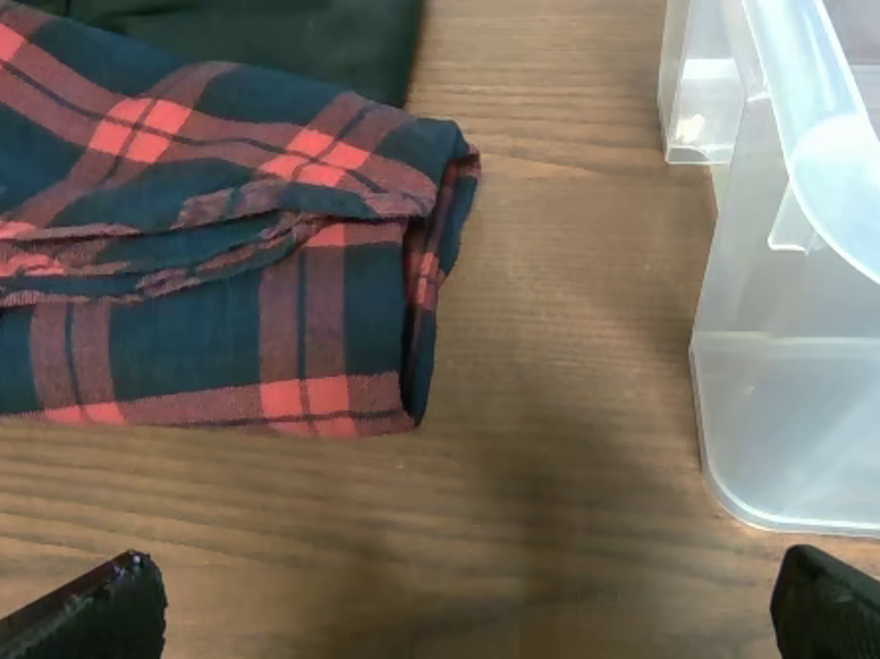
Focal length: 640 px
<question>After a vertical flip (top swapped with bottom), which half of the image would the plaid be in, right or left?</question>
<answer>Left</answer>
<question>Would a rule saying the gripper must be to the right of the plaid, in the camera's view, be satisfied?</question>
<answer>Yes</answer>
